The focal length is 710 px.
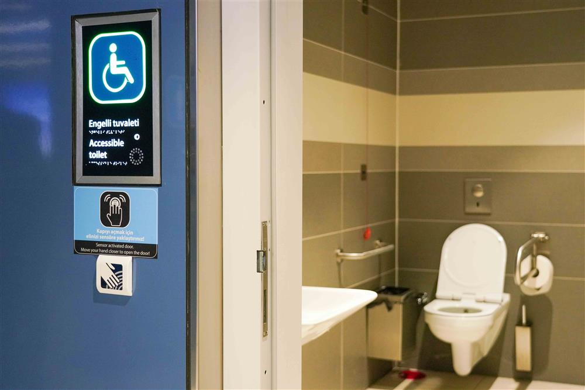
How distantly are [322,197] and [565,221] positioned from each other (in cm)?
162

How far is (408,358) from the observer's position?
4.58 metres

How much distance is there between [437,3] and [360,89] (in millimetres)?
965

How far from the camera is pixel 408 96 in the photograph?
4496 mm

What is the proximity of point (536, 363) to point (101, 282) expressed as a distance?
3.40m

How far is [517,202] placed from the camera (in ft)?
13.9

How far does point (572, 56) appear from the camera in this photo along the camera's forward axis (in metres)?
4.12

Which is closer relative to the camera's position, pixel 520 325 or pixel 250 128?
pixel 250 128

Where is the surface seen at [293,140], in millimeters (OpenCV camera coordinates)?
(3, -121, 1560)

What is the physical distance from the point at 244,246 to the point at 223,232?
6 centimetres

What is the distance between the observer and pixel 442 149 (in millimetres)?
4422

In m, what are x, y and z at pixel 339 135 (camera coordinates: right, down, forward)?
(0.24, -0.31, 3.62)

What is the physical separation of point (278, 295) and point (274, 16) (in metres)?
0.59

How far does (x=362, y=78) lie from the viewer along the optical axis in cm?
392

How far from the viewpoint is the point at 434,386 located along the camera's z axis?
4238 millimetres

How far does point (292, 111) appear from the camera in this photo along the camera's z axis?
5.08 ft

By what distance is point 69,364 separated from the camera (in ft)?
5.23

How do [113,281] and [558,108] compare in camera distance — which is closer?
[113,281]

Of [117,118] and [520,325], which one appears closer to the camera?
[117,118]

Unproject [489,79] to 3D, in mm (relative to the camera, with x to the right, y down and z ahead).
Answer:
(1202, -705, 4305)

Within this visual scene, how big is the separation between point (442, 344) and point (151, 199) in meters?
3.40
